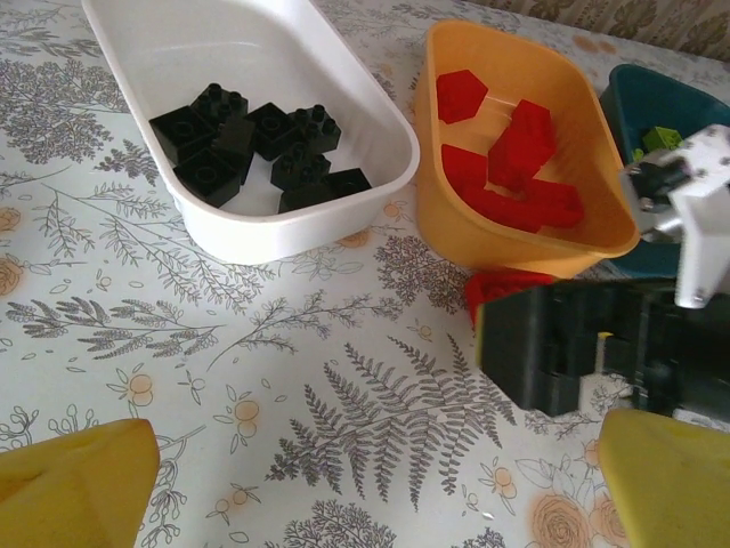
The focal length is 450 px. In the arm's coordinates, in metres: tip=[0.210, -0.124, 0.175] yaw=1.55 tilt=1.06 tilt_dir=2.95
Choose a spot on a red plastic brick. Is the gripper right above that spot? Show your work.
Red plastic brick: at (460, 90)
Spot straight below the gripper: (284, 513)
Gap right in the picture ≈ 0.120 m
Gap up in the picture ≈ 0.336 m
Picture right, in the arm's axes = (cos(yaw), sin(yaw)) = (cos(1.55), sin(1.55)) = (0.021, 1.000)
Picture up, in the arm's axes = (-sin(yaw), cos(yaw)) = (-1.000, 0.021)
Move = gap right × picture right + gap up × picture up = 0.120 × (0.021, 1.000) + 0.336 × (-1.000, 0.021) = (-0.333, 0.127) m
Goal = tip + move = (0.210, -0.124) + (-0.333, 0.127) = (-0.123, 0.003) m
Length of the move = √((-0.333)² + 0.127²) = 0.356 m
Lined up (within 0.02 m)? 0.356 ≥ 0.02, so no
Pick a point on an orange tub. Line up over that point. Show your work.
Orange tub: at (518, 69)
Spot straight below the gripper: (284, 513)
Gap right in the picture ≈ 0.185 m
Gap up in the picture ≈ 0.384 m
Picture right, in the arm's axes = (cos(yaw), sin(yaw)) = (cos(1.55), sin(1.55)) = (0.021, 1.000)
Picture up, in the arm's axes = (-sin(yaw), cos(yaw)) = (-1.000, 0.021)
Move = gap right × picture right + gap up × picture up = 0.185 × (0.021, 1.000) + 0.384 × (-1.000, 0.021) = (-0.380, 0.193) m
Goal = tip + move = (0.210, -0.124) + (-0.380, 0.193) = (-0.170, 0.069) m
Length of the move = √((-0.380)² + 0.193²) = 0.426 m
Lined up to begin with (within 0.02 m)? 0.426 ≥ 0.02, so no
